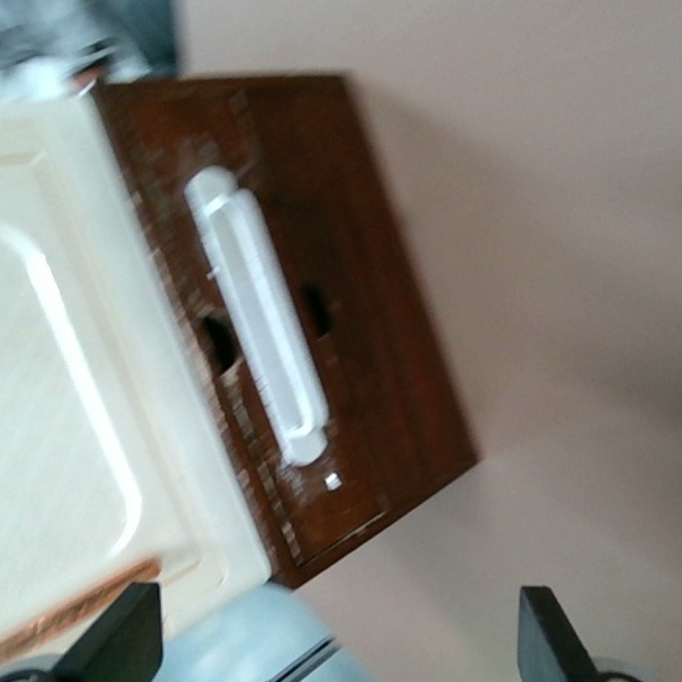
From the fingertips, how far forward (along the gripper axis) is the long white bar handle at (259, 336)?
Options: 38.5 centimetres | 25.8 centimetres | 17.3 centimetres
25.8 centimetres
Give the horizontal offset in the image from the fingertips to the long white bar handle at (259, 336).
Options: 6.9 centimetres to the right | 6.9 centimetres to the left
6.9 centimetres to the left
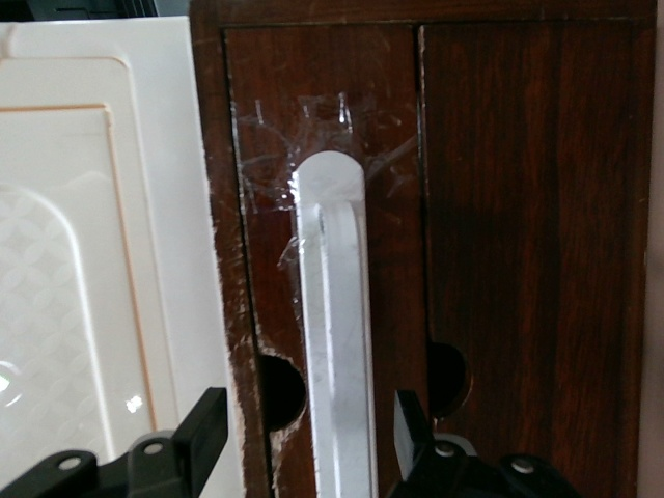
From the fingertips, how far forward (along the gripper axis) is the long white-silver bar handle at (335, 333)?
0.7 centimetres
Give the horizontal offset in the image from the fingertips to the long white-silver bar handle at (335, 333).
1.2 centimetres to the right
